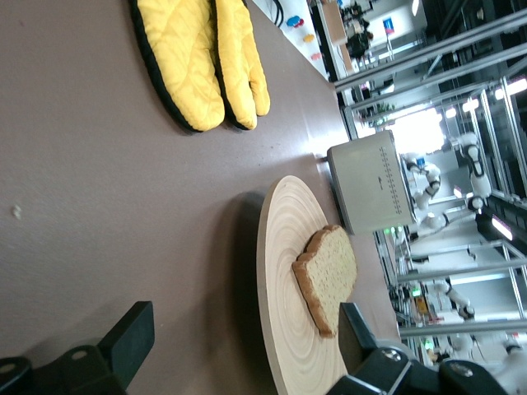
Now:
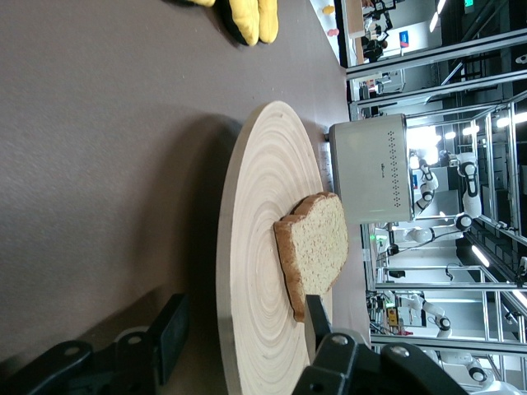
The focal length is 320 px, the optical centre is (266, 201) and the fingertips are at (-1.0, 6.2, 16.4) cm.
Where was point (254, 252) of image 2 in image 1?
[281, 293]
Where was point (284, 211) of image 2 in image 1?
[298, 250]
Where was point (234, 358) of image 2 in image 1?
[282, 381]
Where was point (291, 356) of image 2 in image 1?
[322, 367]
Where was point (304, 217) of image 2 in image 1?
[315, 254]
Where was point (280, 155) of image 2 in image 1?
[289, 211]
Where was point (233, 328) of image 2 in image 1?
[278, 360]
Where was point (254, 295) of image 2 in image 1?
[286, 327]
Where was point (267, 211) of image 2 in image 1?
[285, 257]
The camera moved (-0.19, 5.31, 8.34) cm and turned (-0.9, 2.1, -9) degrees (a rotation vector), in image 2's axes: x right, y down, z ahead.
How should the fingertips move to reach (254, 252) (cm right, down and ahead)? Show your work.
Match in image 1: (281, 293)
Lens distortion: small
Without the rotation = (281, 293) rotated by (0.9, -2.1, 9) degrees = (255, 288)
Parallax in y = 288 − 252 = 36 px
Pixels from centre = 288 − 201 = 87 px
Depth = (focal length × move down − pixels from centre × move ahead) / parallax = (320 × 5.31 − 87 × 8.34) / 36 = (1699.2 − 725.58) / 36 = 973.62 / 36 = 27.0 cm
Right of the camera = (x − centre x) × depth / focal length = (254 − 266) × 27.0 / 320 = -1.0 cm
Down from the camera = (y − centre y) × depth / focal length = (252 − 201) × 27.0 / 320 = 4.3 cm
From the fingertips = (right, down, depth) − fingertips = (-1.0, 4.3, 27.0) − (-1.0, 6.2, 16.4) = (0.0, -1.9, 10.6) cm
Would closing now pinch that exact spot? no
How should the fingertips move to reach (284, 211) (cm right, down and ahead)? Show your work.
Match in image 1: (298, 250)
Lens distortion: small
Without the rotation = (298, 250) rotated by (0.9, -2.1, 9) degrees = (279, 248)
Parallax in y = 248 − 211 = 37 px
Pixels from centre = 248 − 201 = 47 px
Depth = (focal length × move down − pixels from centre × move ahead) / parallax = (320 × 5.31 − 47 × 8.34) / 37 = (1699.2 − 391.98) / 37 = 1307.22 / 37 = 35.3 cm
Right of the camera = (x − centre x) × depth / focal length = (284 − 266) × 35.3 / 320 = 2.0 cm
Down from the camera = (y − centre y) × depth / focal length = (211 − 201) × 35.3 / 320 = 1.1 cm
From the fingertips = (right, down, depth) − fingertips = (2.0, 1.1, 35.3) − (-1.0, 6.2, 16.4) = (3.0, -5.1, 18.9) cm
Would closing now pinch that exact spot? no
